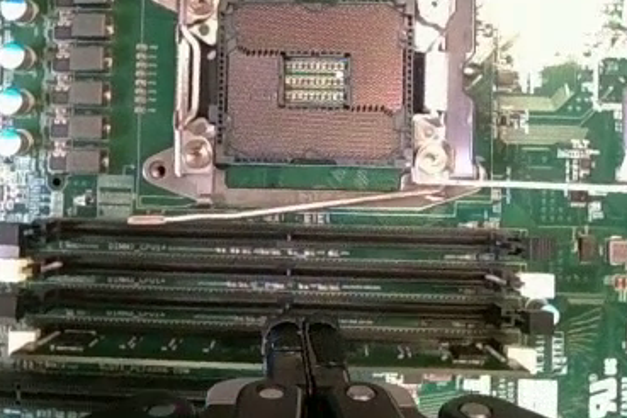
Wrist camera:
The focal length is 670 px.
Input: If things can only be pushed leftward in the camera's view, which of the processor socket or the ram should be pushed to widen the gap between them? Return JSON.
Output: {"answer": "the ram"}
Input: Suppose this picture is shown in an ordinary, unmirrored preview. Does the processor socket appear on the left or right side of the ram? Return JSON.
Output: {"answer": "right"}
